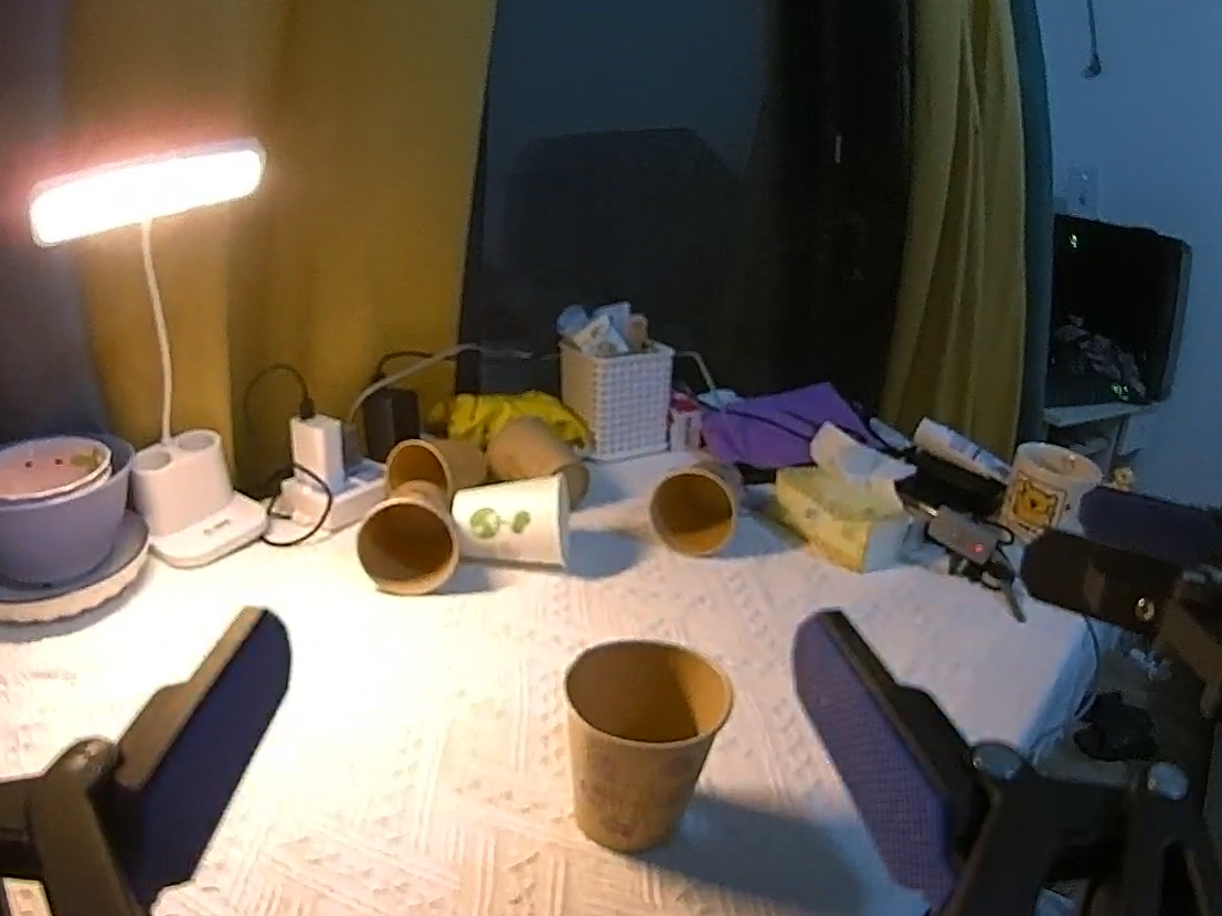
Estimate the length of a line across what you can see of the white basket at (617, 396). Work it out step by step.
Physical size ≈ 11.5 cm
Edge pixels: (564, 402), (669, 402)
Size in pixels = 669 - 564 = 105 px
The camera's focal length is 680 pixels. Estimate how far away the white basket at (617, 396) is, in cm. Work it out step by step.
Depth = focal length · physical size / size in pixels = 680 · 11.5 / 105 = 74.5 cm
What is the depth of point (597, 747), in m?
0.242
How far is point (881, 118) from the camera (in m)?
1.060
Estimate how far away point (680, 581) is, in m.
0.502
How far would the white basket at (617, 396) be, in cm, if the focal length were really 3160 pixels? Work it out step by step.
Depth = focal length · physical size / size in pixels = 3160 · 11.5 / 105 = 346.1 cm
